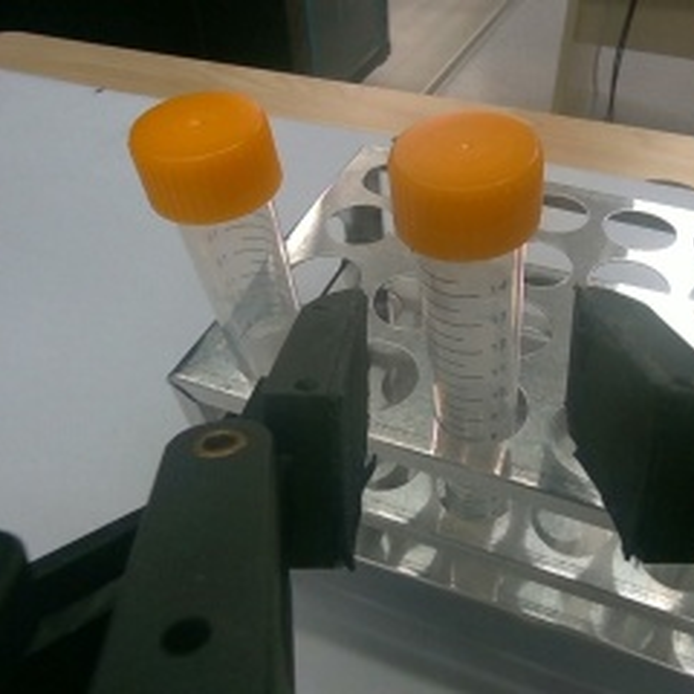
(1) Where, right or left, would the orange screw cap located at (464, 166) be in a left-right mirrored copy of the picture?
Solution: left
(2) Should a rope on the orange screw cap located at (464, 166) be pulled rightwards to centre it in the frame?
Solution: no
